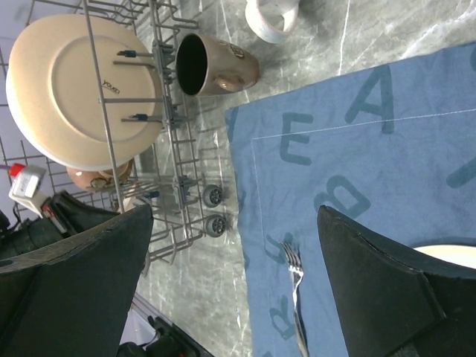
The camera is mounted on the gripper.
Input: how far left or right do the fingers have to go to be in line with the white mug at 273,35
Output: 0.030 m right.
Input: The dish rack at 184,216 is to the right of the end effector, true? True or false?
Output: False.
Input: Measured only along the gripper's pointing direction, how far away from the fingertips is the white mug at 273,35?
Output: 0.184 m.
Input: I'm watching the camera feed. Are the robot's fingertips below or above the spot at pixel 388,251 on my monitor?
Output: Above.
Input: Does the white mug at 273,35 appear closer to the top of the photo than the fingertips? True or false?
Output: True.
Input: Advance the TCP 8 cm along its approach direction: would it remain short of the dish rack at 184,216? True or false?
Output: True.
